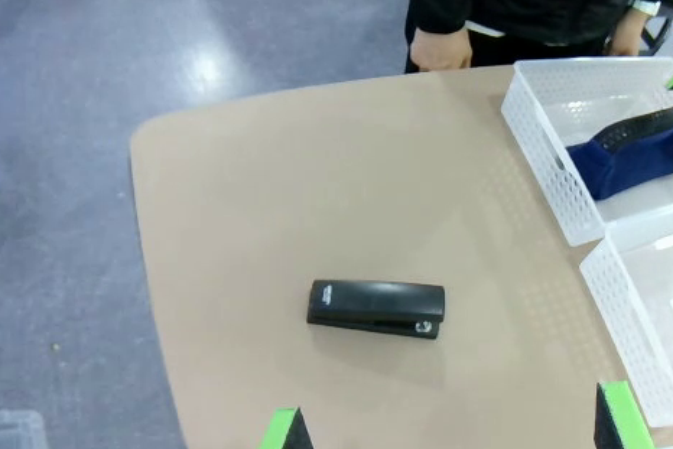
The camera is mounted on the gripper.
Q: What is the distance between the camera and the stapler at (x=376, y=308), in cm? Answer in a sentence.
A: The distance between the lens and the stapler at (x=376, y=308) is 42.7 centimetres.
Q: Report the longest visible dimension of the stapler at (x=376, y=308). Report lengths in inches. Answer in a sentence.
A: At its longest, the stapler at (x=376, y=308) measures roughly 4.4 inches.
